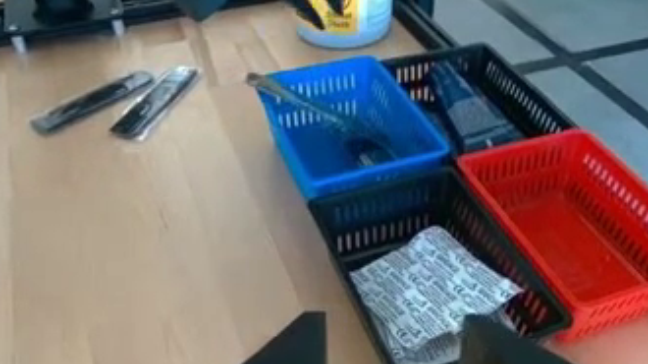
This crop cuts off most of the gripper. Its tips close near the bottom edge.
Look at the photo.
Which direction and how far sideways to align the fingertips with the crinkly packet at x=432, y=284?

50 mm to the right

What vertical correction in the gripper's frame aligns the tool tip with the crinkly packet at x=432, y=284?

120 mm down

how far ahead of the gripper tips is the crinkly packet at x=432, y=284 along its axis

Roughly 283 mm

